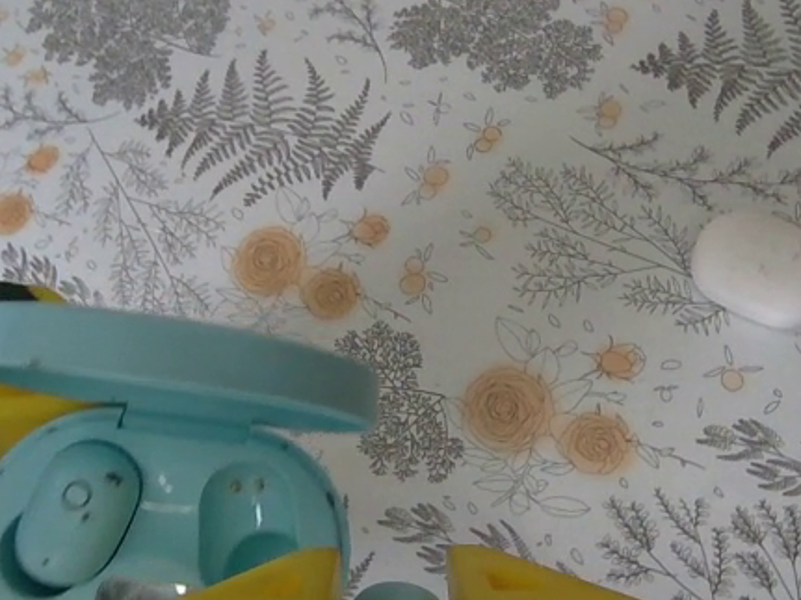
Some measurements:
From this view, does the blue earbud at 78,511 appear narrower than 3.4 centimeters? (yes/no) yes
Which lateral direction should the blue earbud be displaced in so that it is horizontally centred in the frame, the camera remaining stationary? right
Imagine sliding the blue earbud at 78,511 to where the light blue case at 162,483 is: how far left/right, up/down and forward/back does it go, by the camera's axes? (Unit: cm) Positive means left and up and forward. (-1.1, 0.3, 0.5)
